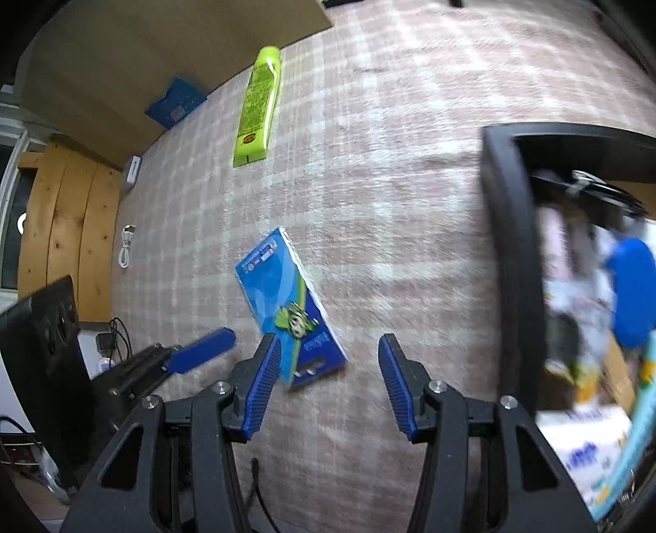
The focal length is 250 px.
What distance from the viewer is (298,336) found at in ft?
0.524

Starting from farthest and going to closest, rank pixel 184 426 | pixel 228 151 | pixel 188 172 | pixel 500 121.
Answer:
pixel 188 172 > pixel 228 151 > pixel 500 121 > pixel 184 426

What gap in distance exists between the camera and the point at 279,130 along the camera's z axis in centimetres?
19.1

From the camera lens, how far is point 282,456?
0.166 meters

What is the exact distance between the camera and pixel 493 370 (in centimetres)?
10.8

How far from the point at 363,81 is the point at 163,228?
0.286 metres

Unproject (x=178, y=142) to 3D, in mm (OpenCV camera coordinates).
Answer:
(-225, -194, 290)

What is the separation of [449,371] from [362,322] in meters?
0.059

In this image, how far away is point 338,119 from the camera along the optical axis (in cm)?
16.5

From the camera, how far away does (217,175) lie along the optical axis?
0.740 ft

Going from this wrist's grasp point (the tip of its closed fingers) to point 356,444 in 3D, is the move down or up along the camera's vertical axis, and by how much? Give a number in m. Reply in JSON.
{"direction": "down", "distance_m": 0.079}

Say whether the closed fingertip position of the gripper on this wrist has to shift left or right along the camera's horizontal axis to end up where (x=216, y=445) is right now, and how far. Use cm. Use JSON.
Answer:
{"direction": "left", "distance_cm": 3.1}

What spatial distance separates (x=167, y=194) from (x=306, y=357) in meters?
0.289

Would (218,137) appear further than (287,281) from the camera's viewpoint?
Yes

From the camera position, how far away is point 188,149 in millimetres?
268

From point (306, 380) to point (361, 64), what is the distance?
0.833 feet

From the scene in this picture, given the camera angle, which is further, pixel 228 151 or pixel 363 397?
pixel 228 151

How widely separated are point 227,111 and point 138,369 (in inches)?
10.99

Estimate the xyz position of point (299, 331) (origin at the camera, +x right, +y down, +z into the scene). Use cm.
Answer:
(-1.9, 3.8, 16.0)

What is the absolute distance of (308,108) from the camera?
0.179 m

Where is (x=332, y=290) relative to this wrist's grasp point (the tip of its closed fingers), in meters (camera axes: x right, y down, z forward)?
(0.001, -0.025, 0.028)

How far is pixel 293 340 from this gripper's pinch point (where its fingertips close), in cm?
4.2

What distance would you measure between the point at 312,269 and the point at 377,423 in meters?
0.109

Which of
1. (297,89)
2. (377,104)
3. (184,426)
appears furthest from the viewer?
(297,89)

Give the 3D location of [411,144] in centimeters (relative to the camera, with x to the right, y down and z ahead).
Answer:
(5.2, -8.1, 13.9)

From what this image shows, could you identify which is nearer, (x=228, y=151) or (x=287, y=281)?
(x=287, y=281)

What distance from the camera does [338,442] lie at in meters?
0.146
